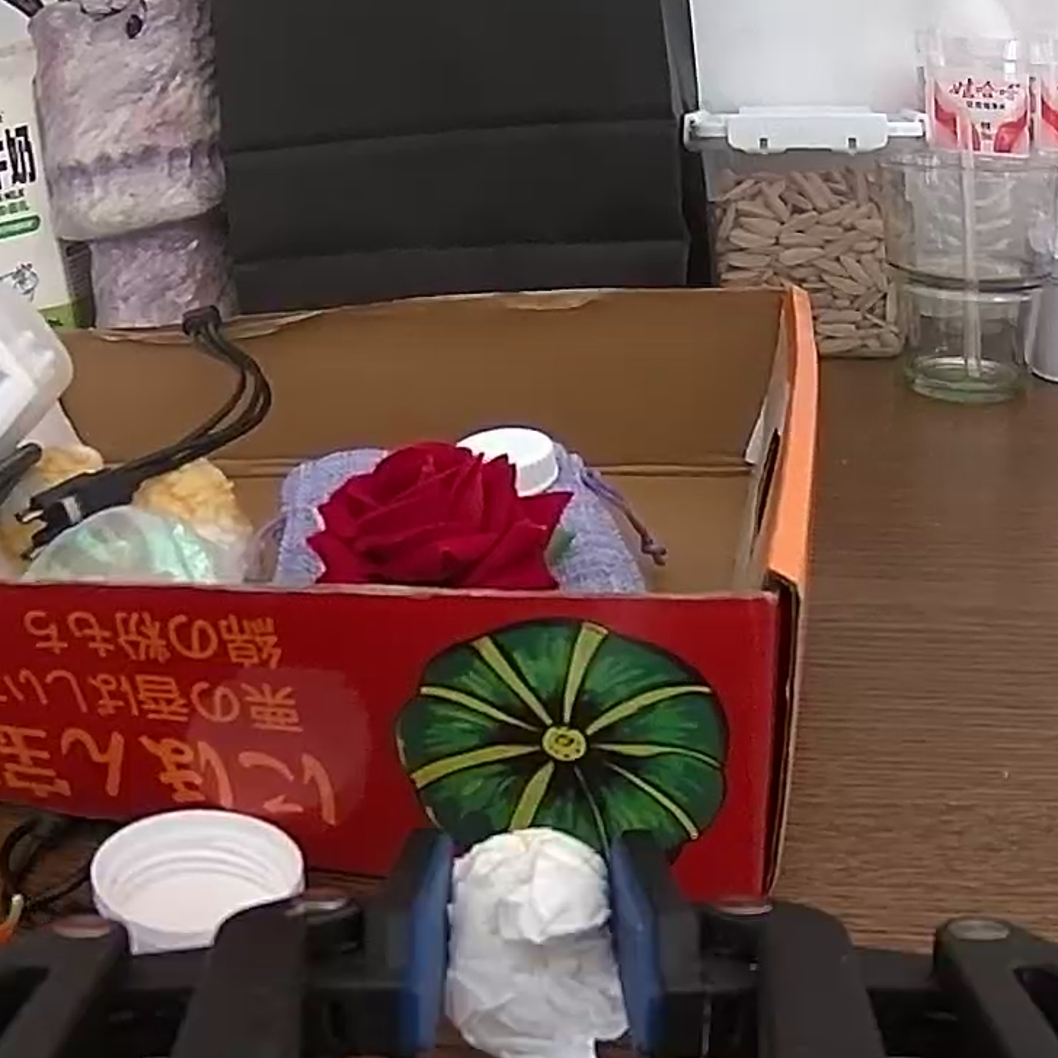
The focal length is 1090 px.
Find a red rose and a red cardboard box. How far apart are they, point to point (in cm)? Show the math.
Red rose: at (435, 515), depth: about 22.4 cm
Red cardboard box: at (347, 713), depth: about 19.3 cm
Difference in the image plane: about 4.0 cm
Depth difference = 22.4 - 19.3 = 3.1 cm
Straight-line distance = sqrt(difference in the image plane^2 + depth difference^2) = sqrt(4.0^2 + 3.1^2) = 5.1 cm
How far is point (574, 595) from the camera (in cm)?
17.1
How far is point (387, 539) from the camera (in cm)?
22.3
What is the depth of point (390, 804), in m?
0.202
